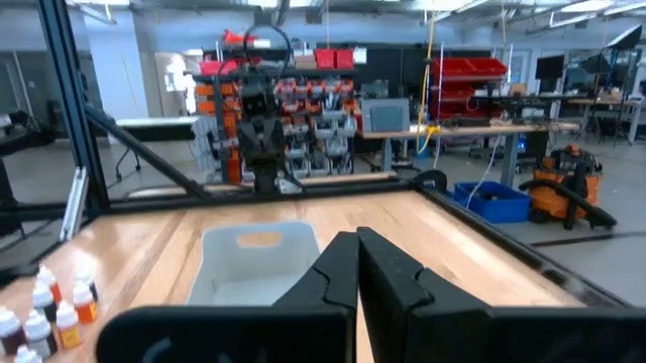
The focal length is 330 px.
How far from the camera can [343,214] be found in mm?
674

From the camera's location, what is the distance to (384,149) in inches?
103.83

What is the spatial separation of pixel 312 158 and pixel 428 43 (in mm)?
3321

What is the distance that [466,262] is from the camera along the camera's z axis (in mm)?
477

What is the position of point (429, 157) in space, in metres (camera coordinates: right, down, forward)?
(1.277, -0.308, 3.978)

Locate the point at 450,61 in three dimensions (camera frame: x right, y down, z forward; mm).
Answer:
(1742, -1689, 4492)

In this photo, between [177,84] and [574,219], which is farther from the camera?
[177,84]

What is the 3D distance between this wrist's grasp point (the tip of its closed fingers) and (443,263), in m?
0.41

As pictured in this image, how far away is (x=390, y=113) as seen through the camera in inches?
92.70

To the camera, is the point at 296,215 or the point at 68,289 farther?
the point at 296,215

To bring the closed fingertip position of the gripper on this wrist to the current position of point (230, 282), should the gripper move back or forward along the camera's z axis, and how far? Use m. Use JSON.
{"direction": "forward", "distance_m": 0.325}

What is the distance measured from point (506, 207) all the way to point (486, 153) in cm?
216.9

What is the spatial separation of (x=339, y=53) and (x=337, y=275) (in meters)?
2.37

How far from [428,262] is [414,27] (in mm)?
5075

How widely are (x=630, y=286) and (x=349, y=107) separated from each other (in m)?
1.92

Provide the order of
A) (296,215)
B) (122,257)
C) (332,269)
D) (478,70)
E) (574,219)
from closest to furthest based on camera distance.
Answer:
(332,269) < (122,257) < (296,215) < (574,219) < (478,70)

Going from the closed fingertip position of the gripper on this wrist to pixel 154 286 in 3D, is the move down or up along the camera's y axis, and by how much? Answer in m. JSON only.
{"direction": "down", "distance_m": 0.121}

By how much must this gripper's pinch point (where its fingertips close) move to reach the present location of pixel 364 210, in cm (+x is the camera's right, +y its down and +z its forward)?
(7.4, 3.9, 58.1)

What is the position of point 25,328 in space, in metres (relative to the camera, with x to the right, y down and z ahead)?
(-0.289, 0.140, 0.313)

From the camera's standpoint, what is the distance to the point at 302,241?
43.2cm

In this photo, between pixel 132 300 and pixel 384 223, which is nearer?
pixel 132 300

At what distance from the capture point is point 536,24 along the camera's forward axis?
469.6 centimetres

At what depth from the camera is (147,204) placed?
709mm

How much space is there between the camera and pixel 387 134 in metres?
2.34

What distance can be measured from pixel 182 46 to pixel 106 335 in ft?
17.11

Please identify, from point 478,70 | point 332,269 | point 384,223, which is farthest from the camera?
point 478,70

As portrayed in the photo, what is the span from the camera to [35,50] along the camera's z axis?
4.22 meters
